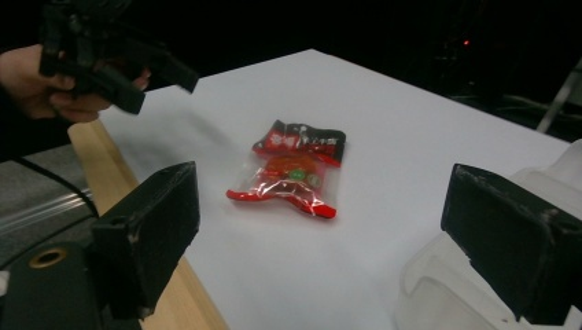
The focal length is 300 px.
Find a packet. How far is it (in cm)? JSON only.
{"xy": [294, 164], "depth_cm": 34.1}
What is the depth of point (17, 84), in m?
0.269
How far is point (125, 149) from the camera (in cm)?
40.7
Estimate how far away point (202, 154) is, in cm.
39.9
